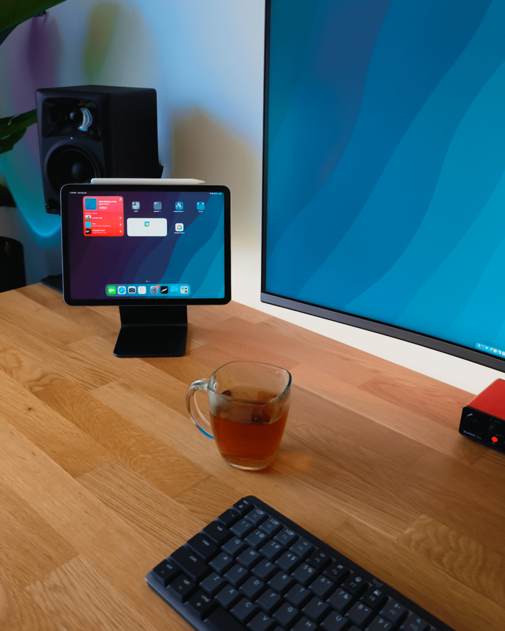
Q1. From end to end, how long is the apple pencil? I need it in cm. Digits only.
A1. 15.6

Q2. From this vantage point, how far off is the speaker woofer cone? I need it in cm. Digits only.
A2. 131.0

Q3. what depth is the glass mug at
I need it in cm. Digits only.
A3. 85.3

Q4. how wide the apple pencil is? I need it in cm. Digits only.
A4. 0.9

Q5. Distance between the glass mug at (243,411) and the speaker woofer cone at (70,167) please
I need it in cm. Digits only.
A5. 64.5

